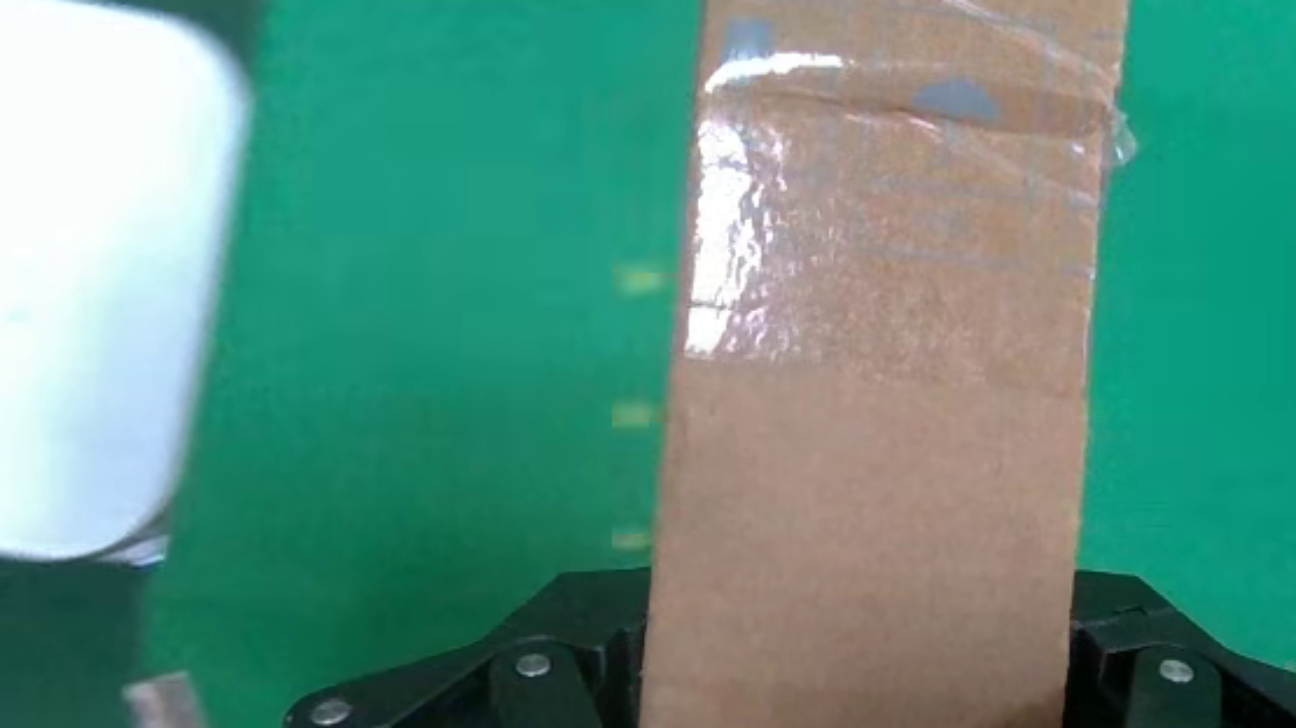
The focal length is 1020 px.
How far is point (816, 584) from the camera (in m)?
0.122
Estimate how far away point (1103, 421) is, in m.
0.412
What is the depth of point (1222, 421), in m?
0.411
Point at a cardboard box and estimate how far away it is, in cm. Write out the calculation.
Position in the image: (907, 66)
Edges: (667, 444), (1080, 471)
Size in the image = √((1080 - 667)² + (471 - 444)²) = 414 px
Physical size ≈ 4.9 cm
Depth = focal length × physical size / size in the image = 1020 × 4.9 / 414 = 12.1 cm
